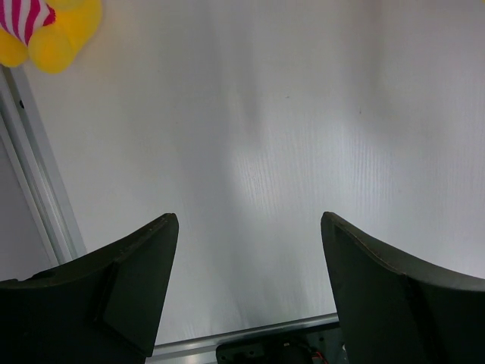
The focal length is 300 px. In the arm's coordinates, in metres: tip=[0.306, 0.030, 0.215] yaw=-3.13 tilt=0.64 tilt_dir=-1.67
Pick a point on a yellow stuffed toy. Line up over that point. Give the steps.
Yellow stuffed toy: at (48, 30)
Where the gripper would land: (237, 159)
Error right in the picture ≈ -0.155 m
Error up in the picture ≈ 0.121 m
Picture right, in the arm's axes = (cos(yaw), sin(yaw)) = (cos(-3.13), sin(-3.13)) = (-1.000, -0.012)
Picture up, in the arm's axes = (-sin(yaw), cos(yaw)) = (0.012, -1.000)
Move = error right × picture right + error up × picture up = -0.155 × (-1.000, -0.012) + 0.121 × (0.012, -1.000) = (0.156, -0.119) m
Target = tip + move = (0.306, 0.030) + (0.156, -0.119) = (0.462, -0.089) m
Distance to move = √(0.156² + (-0.119)²) = 0.196 m
Lined up before moving (within 0.02 m)? 0.196 ≥ 0.02, so no
